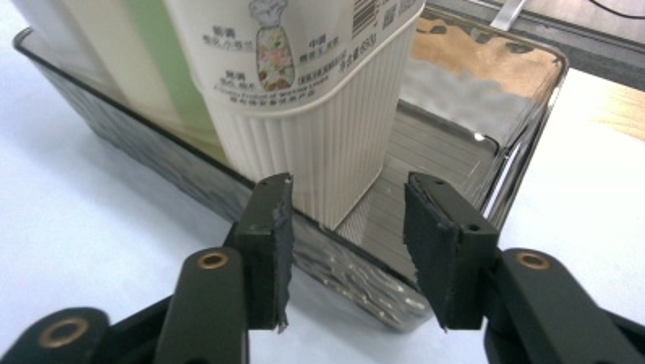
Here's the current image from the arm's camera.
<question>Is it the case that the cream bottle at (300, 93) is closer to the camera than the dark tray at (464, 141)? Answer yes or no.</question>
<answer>yes</answer>
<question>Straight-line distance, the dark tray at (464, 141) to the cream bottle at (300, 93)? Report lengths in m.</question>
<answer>0.180 metres</answer>
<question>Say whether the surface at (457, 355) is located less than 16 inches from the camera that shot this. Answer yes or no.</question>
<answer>yes</answer>
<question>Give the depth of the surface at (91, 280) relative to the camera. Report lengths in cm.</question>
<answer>19.8 centimetres</answer>
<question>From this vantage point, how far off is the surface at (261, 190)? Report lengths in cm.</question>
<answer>9.1 centimetres</answer>
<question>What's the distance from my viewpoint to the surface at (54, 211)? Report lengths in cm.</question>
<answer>22.1 centimetres</answer>
